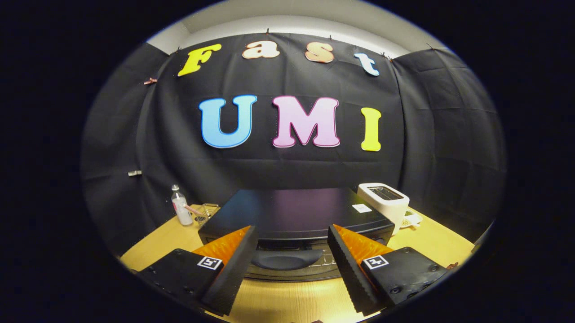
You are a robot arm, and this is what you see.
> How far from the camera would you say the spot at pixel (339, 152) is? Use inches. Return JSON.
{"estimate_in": 31.1}
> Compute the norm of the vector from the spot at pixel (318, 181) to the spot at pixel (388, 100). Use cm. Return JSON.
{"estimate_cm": 85.0}
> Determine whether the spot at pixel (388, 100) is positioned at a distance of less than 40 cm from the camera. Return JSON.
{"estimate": false}
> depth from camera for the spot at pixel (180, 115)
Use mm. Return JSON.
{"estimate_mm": 604}
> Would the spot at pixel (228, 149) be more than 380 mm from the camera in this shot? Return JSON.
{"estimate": true}
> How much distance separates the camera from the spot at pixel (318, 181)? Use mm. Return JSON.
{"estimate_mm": 790}
